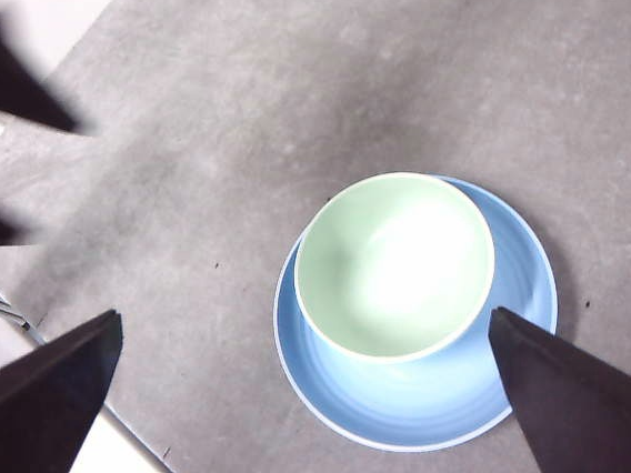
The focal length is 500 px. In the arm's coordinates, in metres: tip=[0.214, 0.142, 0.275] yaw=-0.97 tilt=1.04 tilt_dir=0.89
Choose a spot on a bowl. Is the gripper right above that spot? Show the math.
Bowl: pixel (396, 264)
Spot straight below the gripper: (483, 464)
Offset right in the picture ≈ -0.036 m
Offset up in the picture ≈ 0.140 m
Picture right, in the arm's axes = (cos(yaw), sin(yaw)) = (cos(-0.97), sin(-0.97)) = (0.565, -0.825)
Picture up, in the arm's axes = (-sin(yaw), cos(yaw)) = (0.825, 0.565)
Move = offset right * picture right + offset up * picture up = -0.036 * (0.565, -0.825) + 0.140 * (0.825, 0.565) = (0.095, 0.109) m
Goal = tip + move = (0.214, 0.142) + (0.095, 0.109) = (0.309, 0.251) m
Length of the move = sqrt(0.095^2 + 0.109^2) = 0.145 m
Lined up (within 0.02 m)? 0.145 >= 0.02, so no
